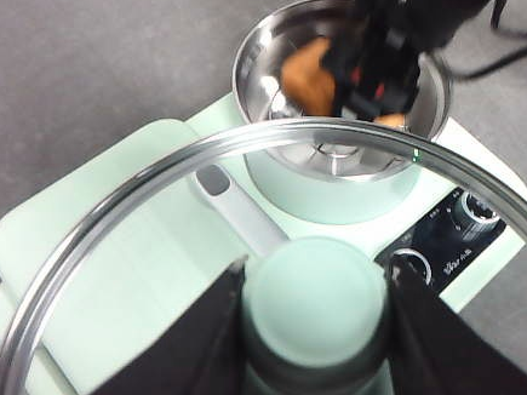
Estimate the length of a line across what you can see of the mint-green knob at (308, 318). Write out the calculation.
Physical size ≈ 2.7 cm
Edge pixels: (242, 318), (385, 318)
Apparent size = 385 - 242 = 143 px
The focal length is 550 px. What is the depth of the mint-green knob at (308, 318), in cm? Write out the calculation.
Depth = focal length * physical size / apparent size = 550 * 2.7 / 143 = 10.4 cm
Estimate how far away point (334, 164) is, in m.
0.361
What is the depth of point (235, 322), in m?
0.102
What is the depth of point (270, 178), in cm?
39.0
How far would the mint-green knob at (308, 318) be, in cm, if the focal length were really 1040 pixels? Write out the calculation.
Depth = focal length * physical size / apparent size = 1040 * 2.7 / 143 = 19.6 cm
